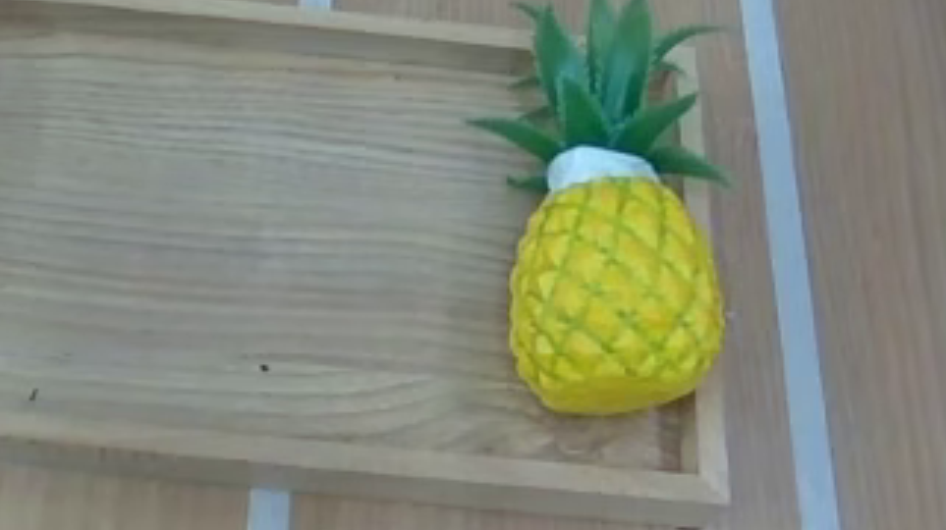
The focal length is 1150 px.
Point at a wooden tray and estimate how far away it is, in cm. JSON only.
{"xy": [172, 234], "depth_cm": 36.2}
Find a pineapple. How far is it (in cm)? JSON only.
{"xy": [617, 307], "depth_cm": 29.6}
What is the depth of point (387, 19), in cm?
38.4
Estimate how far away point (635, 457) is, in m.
0.339
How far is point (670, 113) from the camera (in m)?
0.318
